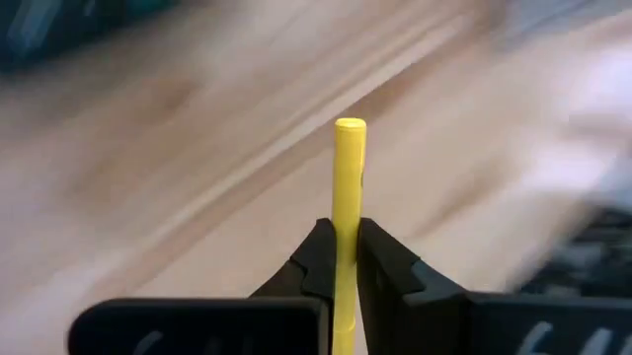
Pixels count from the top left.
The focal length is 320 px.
- The yellow pencil at pixel (349, 172) or the blurred wooden table at pixel (197, 177), farther from camera?
- the blurred wooden table
- What distance is the surface at (302, 54) from the camera at?
- approximately 15.8 cm
- Compute the depth of the surface at (366, 22) in camera coordinates.
- approximately 16.7 cm
- depth check: the surface at (152, 115) beyond the surface at (237, 221)? (Y/N)
- N
